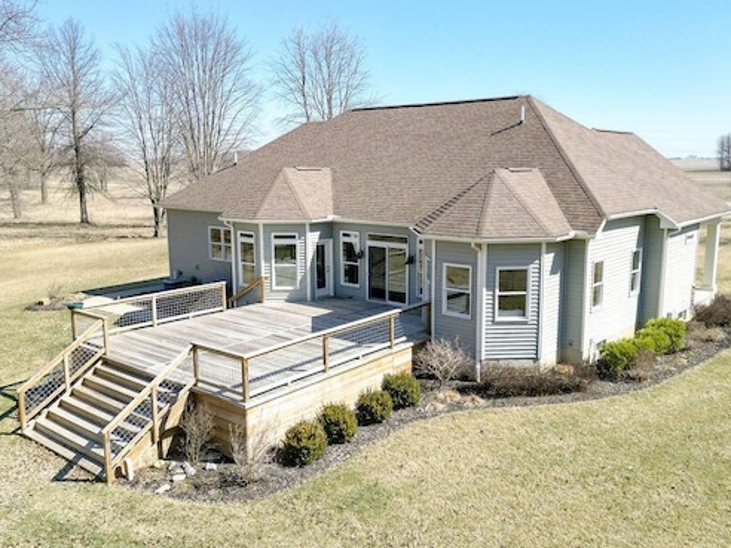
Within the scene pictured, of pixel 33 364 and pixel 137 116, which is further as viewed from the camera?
pixel 137 116

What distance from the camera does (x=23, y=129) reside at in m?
37.6

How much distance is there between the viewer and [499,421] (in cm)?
1261

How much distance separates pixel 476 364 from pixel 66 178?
1864 inches

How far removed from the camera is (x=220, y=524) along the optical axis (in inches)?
363

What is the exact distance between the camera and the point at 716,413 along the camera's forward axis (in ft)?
41.7

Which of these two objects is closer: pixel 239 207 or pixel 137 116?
pixel 239 207

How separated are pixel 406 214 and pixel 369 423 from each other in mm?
6703

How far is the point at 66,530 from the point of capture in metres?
9.11

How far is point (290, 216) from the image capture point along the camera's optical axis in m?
18.5

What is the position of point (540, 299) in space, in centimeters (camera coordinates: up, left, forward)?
(-59, -407, 1436)

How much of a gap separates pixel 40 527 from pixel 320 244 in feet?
37.8

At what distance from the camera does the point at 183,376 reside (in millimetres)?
12367

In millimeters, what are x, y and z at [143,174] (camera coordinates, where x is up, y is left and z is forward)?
(7683, 17109, 48406)

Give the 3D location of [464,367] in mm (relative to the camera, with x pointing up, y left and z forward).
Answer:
(-2211, -2340, 14623)

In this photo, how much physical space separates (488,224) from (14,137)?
99.0ft

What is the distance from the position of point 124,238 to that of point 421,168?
103 ft

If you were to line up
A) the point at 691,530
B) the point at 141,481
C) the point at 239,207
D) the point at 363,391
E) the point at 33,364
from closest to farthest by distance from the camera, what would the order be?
the point at 691,530 → the point at 141,481 → the point at 363,391 → the point at 33,364 → the point at 239,207

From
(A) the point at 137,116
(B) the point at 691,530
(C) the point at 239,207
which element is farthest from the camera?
(A) the point at 137,116

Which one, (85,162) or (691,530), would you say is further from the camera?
(85,162)

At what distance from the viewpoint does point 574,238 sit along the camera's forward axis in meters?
14.6

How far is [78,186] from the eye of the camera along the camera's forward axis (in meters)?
49.7

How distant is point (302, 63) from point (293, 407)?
43.2 meters
